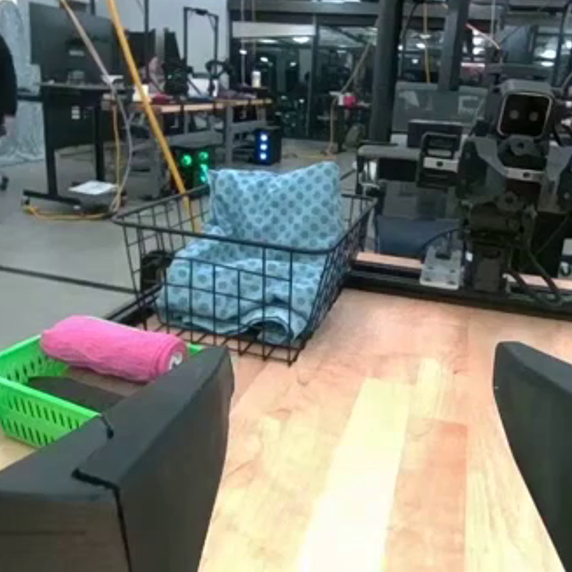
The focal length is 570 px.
(1) How far are the tips of the gripper jaws from the pink roll, in mm? Tell me briefly.
Solution: Estimated at 360 millimetres.
